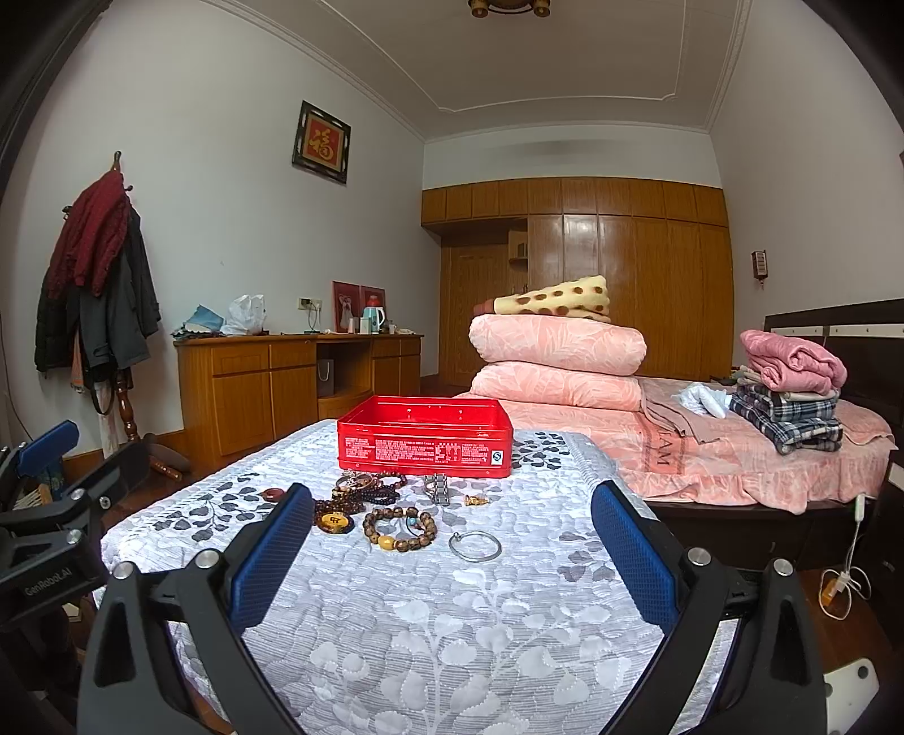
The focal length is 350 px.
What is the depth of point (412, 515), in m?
0.348
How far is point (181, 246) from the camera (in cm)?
146.0
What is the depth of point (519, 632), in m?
0.184
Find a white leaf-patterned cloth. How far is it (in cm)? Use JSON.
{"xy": [535, 639], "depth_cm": 17.7}
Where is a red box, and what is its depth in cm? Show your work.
Pixel: (459, 437)
Opposite edges: (338, 434), (512, 438)
Apparent span = √((512 − 338)² + (438 − 434)²) = 174 px
Actual span ≈ 23.8 cm
Distance = focal length × actual span ÷ apparent span = 350 × 23.8 ÷ 174 = 47.9 cm
